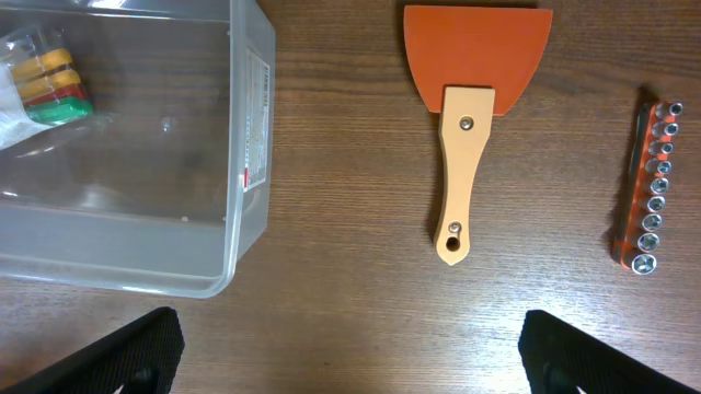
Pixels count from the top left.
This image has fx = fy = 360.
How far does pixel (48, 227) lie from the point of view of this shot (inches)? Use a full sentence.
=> Pixel (48, 227) is at a depth of 12.3 inches.
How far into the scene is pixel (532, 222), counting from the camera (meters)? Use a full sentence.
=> From the viewpoint of this photo, pixel (532, 222) is 0.274 meters away.
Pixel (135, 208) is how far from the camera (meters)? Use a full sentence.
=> From where the picture was taken, pixel (135, 208) is about 0.302 meters away.
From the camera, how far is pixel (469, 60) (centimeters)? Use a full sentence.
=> The distance between the lens and pixel (469, 60) is 24.5 centimeters.
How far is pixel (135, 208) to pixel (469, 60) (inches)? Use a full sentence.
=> The real-world distance between pixel (135, 208) and pixel (469, 60) is approximately 11.5 inches.
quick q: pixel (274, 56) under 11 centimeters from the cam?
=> Nope.
